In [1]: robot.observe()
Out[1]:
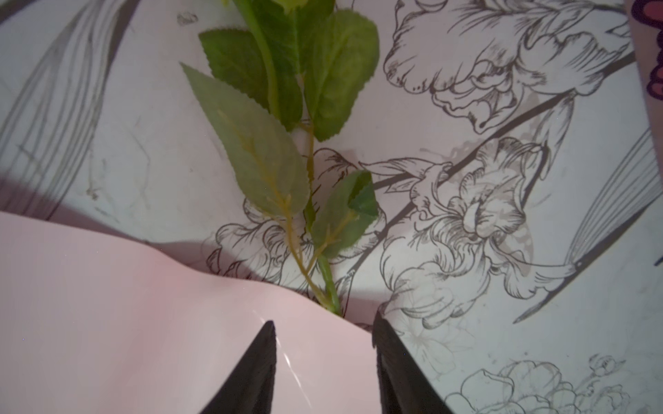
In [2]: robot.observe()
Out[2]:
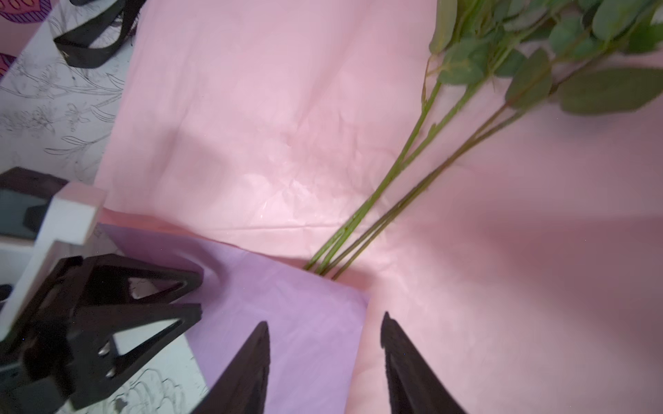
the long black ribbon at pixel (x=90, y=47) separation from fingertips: 18 inches.
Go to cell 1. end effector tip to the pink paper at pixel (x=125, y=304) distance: 4 inches.
